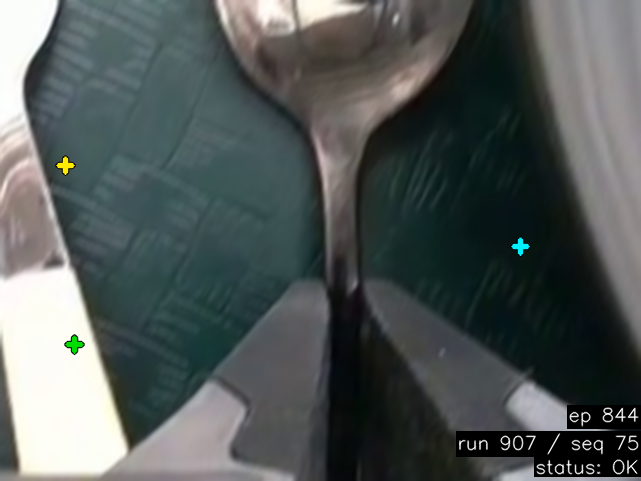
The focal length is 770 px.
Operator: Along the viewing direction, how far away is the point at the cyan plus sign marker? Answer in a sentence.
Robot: The point at the cyan plus sign marker has a depth from the camera of 12.6cm.
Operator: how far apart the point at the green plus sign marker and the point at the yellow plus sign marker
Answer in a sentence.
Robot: Taking depth into account, the point at the green plus sign marker and the point at the yellow plus sign marker are 2.7cm apart.
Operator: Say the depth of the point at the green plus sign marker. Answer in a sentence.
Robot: The estimated depth of the point at the green plus sign marker from the camera is 10.8cm.
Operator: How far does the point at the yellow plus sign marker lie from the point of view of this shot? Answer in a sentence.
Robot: In camera coordinates, the point at the yellow plus sign marker has a depth of 11.4cm.
